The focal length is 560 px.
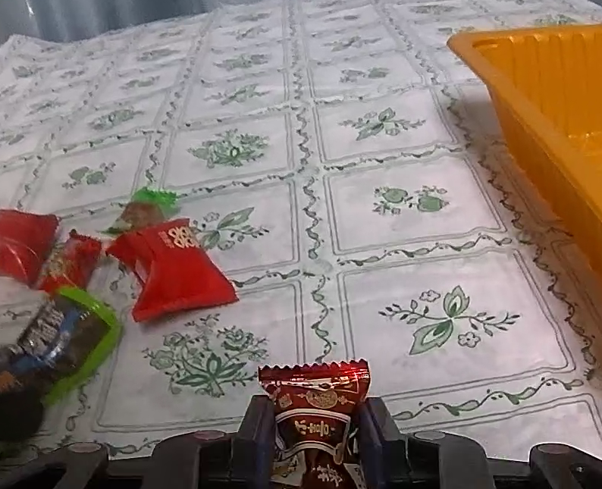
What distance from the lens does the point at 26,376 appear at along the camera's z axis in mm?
204

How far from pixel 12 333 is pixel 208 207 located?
0.127 metres

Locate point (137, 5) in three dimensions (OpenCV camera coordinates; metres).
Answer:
(-0.249, -0.366, 0.790)

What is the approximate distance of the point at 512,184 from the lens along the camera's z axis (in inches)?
11.29

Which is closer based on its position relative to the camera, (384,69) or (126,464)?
(126,464)

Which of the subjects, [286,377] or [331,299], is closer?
[286,377]

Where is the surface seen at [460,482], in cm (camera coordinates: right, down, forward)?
(2.4, 3.5, 7.6)

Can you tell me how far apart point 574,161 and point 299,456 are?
0.136 m

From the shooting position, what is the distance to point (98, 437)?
0.200 metres

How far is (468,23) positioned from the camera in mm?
509

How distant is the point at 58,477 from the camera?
8.0cm

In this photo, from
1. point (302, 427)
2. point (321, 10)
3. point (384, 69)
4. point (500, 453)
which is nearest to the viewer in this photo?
point (302, 427)

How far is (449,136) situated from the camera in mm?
334

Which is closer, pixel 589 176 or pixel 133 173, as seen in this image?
pixel 589 176

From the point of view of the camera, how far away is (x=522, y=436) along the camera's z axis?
171 millimetres

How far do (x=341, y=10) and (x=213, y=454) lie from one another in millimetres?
585

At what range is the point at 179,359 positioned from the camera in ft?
0.745

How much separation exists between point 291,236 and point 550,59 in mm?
185

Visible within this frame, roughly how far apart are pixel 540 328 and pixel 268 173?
18.5cm

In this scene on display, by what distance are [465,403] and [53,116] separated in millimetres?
451

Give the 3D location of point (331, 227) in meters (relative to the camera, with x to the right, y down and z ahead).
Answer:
(0.015, -0.008, 0.281)

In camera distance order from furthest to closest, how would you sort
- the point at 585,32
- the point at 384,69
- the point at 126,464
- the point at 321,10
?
1. the point at 321,10
2. the point at 384,69
3. the point at 585,32
4. the point at 126,464

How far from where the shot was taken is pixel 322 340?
22.3cm
